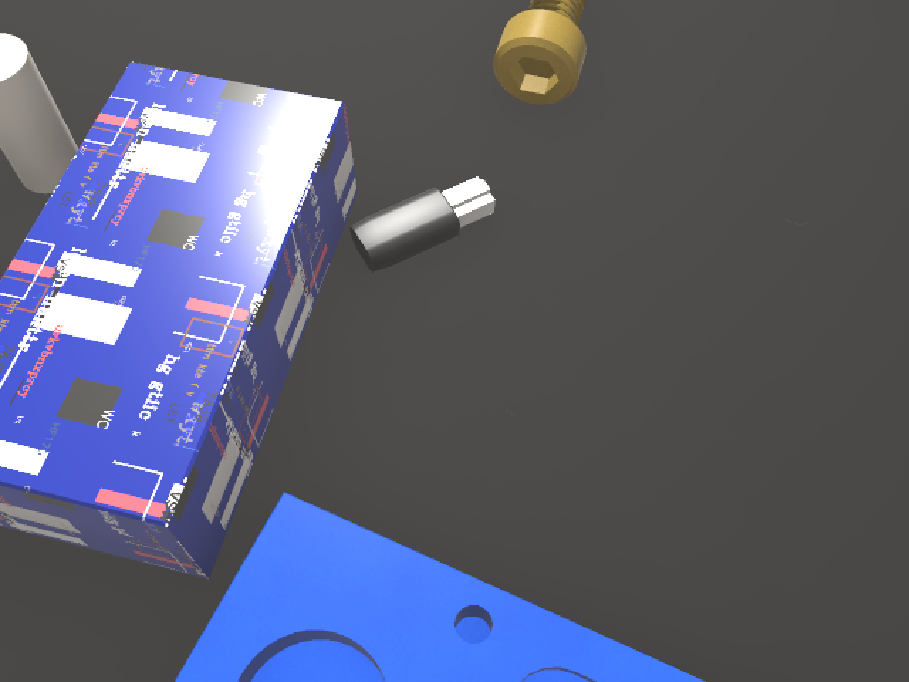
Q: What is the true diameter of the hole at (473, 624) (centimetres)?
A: 1.0
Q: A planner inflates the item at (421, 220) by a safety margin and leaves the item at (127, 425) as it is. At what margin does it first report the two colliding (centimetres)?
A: 0.4
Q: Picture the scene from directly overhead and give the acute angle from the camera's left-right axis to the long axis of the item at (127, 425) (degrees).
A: 76
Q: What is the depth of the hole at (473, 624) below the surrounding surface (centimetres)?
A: 1.2
